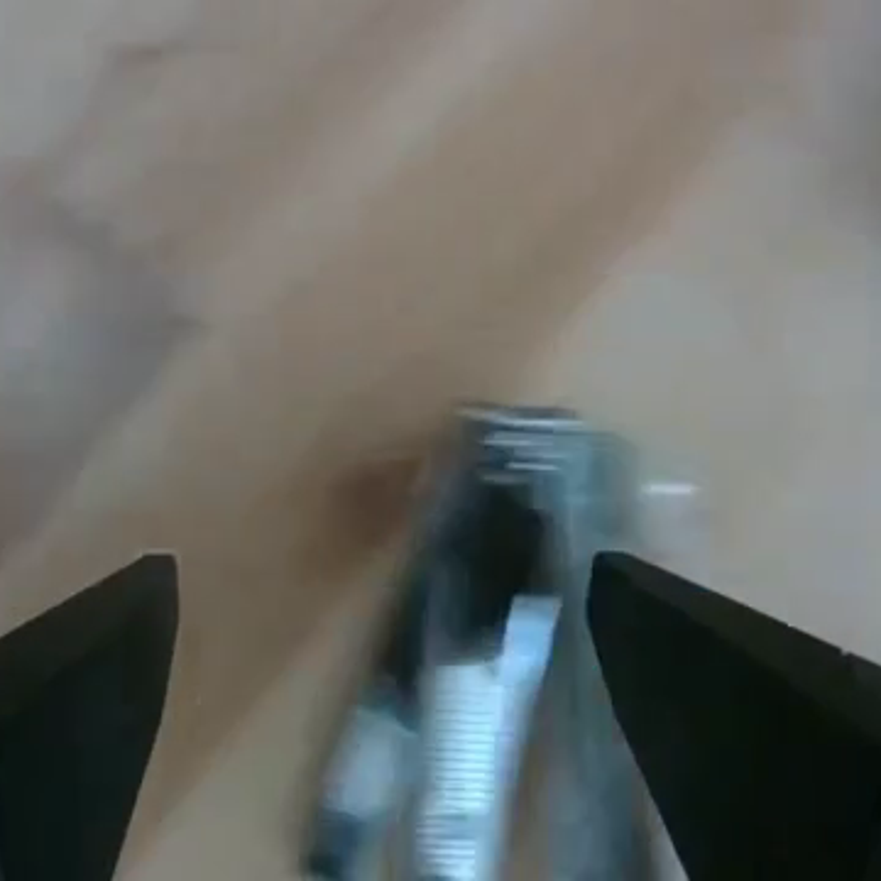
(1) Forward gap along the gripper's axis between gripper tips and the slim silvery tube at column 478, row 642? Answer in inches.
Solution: 0.2 in
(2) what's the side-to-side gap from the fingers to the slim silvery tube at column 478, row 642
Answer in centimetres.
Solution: 1.3 cm right
